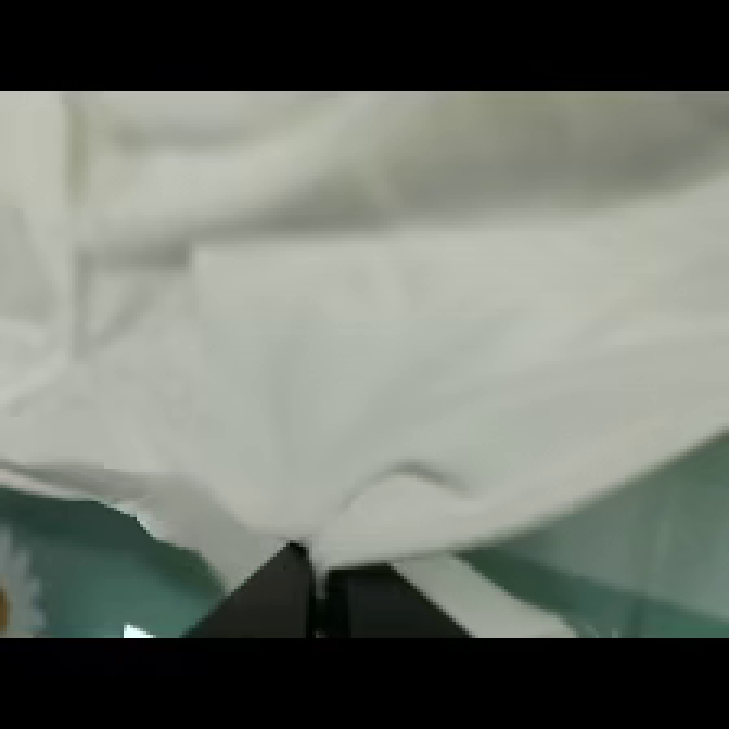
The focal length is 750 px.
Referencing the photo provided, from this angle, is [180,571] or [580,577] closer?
[580,577]

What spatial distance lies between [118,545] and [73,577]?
0.172ft

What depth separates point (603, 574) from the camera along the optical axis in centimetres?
26.5

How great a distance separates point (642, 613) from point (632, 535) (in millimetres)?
27

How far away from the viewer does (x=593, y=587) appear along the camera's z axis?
26.8 centimetres

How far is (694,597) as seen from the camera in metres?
0.249

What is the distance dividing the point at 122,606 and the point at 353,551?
0.287 metres

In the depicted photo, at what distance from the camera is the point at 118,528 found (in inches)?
16.68

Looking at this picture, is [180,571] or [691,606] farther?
[180,571]

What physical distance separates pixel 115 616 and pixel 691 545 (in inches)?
12.27

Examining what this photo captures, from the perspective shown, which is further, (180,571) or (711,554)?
(180,571)

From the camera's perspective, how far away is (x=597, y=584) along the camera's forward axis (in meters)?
0.267

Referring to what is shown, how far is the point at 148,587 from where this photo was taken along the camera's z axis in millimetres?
412

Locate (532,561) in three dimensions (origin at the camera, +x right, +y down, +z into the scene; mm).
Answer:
(81, 58, 280)

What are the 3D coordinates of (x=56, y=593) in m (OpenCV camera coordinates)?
(-0.162, 0.117, 0.466)

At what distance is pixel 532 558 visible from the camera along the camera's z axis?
0.919ft

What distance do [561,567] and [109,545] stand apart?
262mm

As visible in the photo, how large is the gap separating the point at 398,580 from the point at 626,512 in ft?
0.445

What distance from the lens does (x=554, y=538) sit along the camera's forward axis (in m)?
0.274

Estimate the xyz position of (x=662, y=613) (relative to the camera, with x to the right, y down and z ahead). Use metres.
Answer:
(0.118, 0.071, 0.255)

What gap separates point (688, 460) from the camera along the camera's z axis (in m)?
0.247
